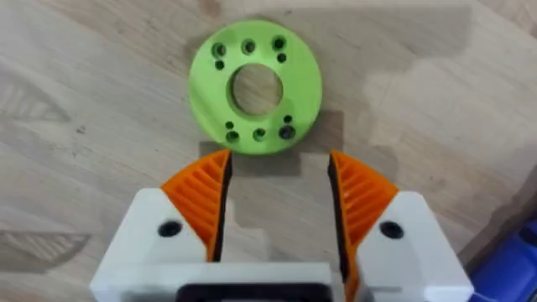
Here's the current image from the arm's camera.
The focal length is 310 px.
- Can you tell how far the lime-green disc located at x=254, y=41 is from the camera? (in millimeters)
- About 193 millimeters.
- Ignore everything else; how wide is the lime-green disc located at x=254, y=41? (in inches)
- 3.4 inches or so.
